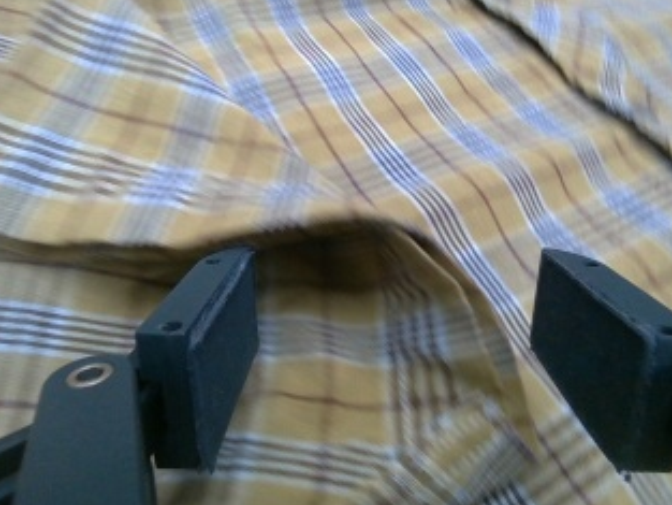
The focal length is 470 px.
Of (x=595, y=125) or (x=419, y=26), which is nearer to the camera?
(x=595, y=125)

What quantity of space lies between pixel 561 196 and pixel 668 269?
0.126 ft

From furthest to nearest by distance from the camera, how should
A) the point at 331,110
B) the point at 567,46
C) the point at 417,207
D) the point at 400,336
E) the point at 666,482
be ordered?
the point at 567,46 > the point at 331,110 > the point at 417,207 > the point at 400,336 > the point at 666,482

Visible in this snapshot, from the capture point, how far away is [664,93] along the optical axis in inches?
7.10

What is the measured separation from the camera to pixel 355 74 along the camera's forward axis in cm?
17.1

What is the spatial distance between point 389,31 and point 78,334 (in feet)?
0.52

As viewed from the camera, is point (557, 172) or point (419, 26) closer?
point (557, 172)

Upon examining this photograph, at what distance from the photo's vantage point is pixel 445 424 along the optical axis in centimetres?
10.1

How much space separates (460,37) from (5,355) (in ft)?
0.61

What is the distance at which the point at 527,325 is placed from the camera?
12.0 cm

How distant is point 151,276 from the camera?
0.330ft

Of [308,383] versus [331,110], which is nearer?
[308,383]

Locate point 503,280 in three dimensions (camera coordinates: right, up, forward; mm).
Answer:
(47, -8, 130)

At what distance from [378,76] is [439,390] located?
0.12 meters

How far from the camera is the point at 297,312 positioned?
11.6 centimetres

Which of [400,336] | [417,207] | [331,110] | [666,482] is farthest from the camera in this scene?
[331,110]

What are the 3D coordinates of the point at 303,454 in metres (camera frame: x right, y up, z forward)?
(-0.007, -0.043, 0.099)

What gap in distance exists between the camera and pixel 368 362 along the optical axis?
0.365 feet

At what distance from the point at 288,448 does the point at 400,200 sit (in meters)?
0.07

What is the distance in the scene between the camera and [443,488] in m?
0.09

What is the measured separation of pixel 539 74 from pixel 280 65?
10.1 cm

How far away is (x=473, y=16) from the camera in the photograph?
0.20 m

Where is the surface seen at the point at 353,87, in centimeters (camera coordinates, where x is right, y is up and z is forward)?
(0.6, 5.9, 16.6)
